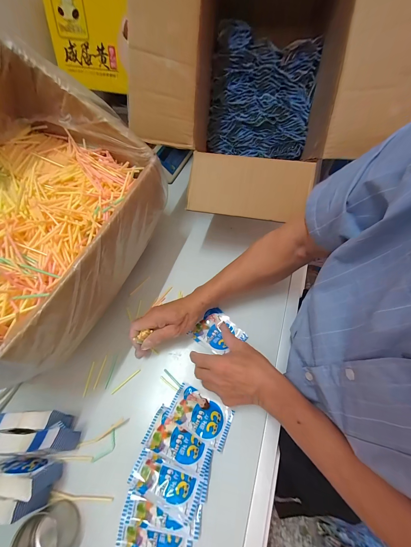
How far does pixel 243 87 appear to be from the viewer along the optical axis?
0.577m

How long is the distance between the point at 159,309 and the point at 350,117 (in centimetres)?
49.6

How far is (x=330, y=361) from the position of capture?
10.83 inches

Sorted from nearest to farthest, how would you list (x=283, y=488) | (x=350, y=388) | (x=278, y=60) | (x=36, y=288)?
(x=350, y=388)
(x=36, y=288)
(x=283, y=488)
(x=278, y=60)

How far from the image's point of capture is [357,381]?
0.736 ft

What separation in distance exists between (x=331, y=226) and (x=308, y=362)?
192mm

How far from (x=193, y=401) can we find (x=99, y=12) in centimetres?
82.0

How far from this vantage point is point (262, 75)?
564 millimetres

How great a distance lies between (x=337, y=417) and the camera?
26.8cm

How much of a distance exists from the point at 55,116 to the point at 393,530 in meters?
0.748

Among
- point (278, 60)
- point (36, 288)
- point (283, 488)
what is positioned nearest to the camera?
point (36, 288)

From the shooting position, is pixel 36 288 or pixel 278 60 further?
pixel 278 60

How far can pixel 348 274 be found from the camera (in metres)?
0.263

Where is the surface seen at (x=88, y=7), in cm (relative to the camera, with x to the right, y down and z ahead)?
(-25.3, -57.8, 47.6)

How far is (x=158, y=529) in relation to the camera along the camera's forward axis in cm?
30.2

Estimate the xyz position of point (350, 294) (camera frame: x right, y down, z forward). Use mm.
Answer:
(172, 25, 261)

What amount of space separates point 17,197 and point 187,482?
516mm

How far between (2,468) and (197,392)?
29.5 centimetres

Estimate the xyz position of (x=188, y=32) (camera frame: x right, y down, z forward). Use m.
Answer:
(-0.031, -0.449, 0.409)

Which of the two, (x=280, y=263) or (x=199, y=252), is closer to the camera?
(x=280, y=263)

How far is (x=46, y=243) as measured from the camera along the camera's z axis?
1.149 ft

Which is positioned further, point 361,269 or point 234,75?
point 234,75

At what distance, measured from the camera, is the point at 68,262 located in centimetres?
35.5
